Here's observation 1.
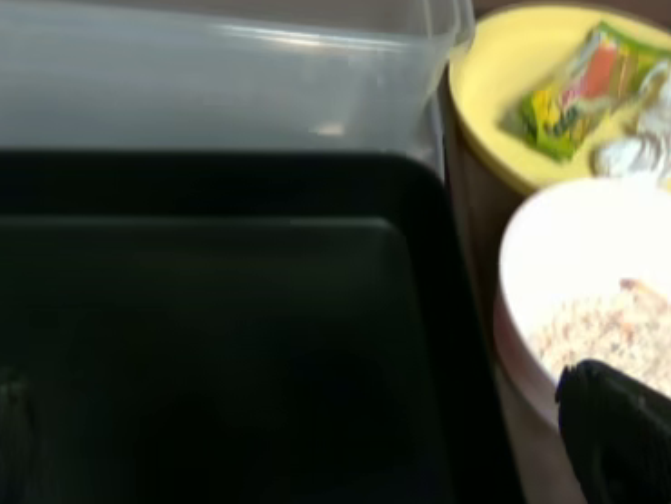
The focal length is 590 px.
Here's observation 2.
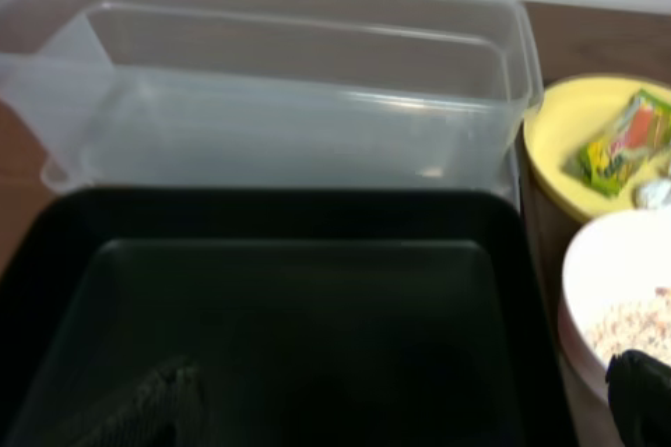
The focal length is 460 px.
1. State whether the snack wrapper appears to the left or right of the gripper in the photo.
right
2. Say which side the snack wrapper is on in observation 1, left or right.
right
